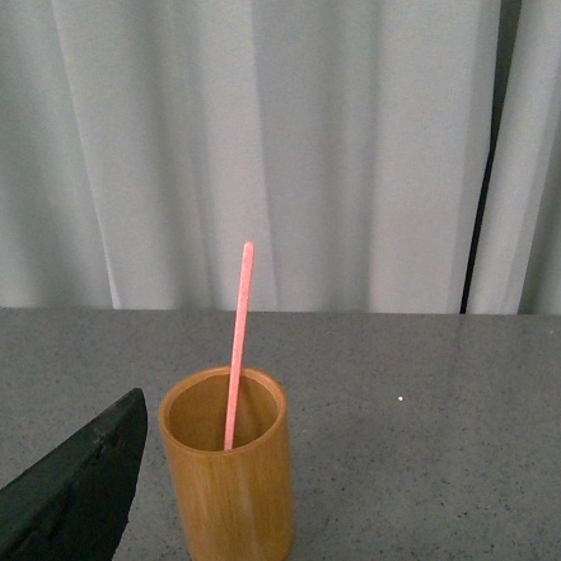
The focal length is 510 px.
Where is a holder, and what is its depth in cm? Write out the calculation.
Location: (229, 487)
Edge pixels: (171, 478), (291, 471)
Apparent size = √((291 − 171)² + (478 − 471)²) = 120 px
Real size ≈ 7.6 cm
Distance from the camera = focal length × real size / apparent size = 510 × 7.6 / 120 = 32.3 cm
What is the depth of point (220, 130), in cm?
54.9
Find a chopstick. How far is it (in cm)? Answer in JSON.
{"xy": [238, 335], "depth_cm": 34.3}
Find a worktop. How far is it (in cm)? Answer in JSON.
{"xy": [443, 424], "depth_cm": 48.5}
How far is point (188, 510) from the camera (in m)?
0.32
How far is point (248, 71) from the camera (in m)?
0.51
